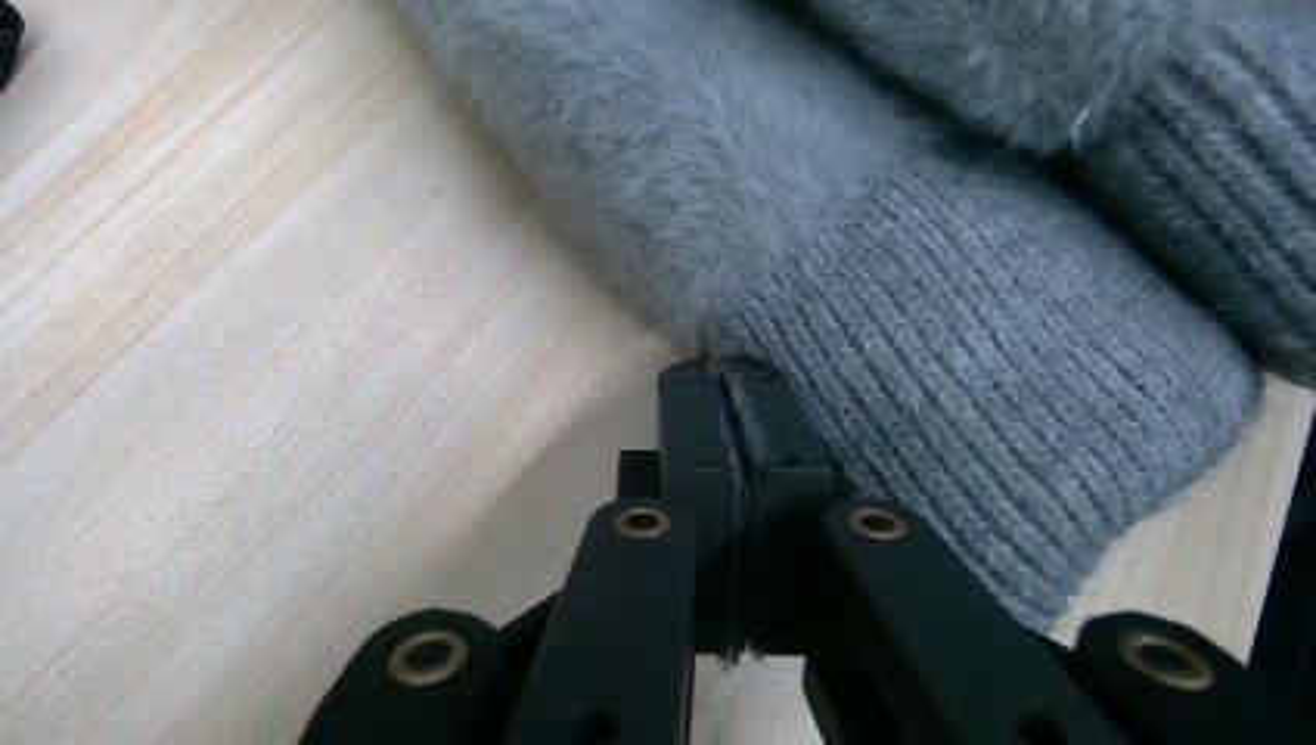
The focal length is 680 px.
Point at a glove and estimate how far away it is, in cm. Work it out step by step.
Pixel: (830, 237)
Endpoints: (710, 350), (919, 96)
Span in the image = sqrt((919 - 710)^2 + (350 - 96)^2) = 329 px
Real span: about 5.0 cm
Distance = focal length * real span / span in the image = 680 * 5.0 / 329 = 10.3 cm
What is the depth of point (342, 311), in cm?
11.3
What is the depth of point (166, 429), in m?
0.104
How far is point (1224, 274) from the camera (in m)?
0.097
